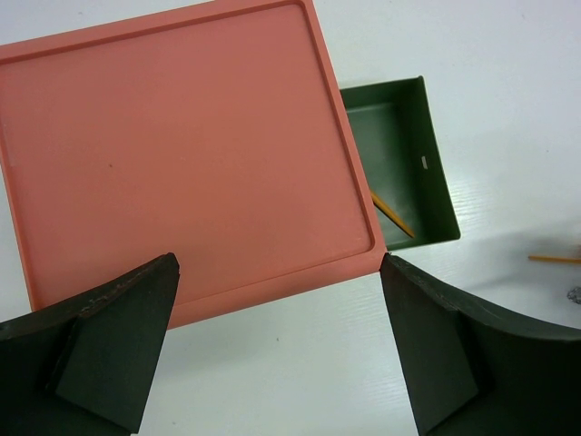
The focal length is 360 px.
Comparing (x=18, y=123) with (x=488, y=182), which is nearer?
(x=18, y=123)

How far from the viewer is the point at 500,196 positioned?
445mm

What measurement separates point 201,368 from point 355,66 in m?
0.409

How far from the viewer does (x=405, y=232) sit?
433 millimetres

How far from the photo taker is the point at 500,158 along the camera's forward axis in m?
0.451

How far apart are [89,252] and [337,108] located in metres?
0.167

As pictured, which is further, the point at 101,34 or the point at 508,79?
the point at 508,79

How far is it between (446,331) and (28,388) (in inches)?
3.57

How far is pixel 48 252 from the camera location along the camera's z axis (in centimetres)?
19.8

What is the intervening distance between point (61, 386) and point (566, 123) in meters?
0.584

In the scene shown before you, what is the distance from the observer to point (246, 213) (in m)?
0.208

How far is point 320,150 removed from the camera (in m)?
0.216

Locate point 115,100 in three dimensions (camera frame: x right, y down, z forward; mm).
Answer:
(-107, -71, 211)

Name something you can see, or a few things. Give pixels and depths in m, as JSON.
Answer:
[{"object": "green drawer", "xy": [427, 163], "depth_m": 0.405}, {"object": "orange utensil", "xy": [391, 214], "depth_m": 0.432}]

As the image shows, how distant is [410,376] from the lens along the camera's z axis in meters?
0.115

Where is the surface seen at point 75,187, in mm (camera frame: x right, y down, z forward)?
(-126, -18, 204)

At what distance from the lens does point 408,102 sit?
0.418 meters
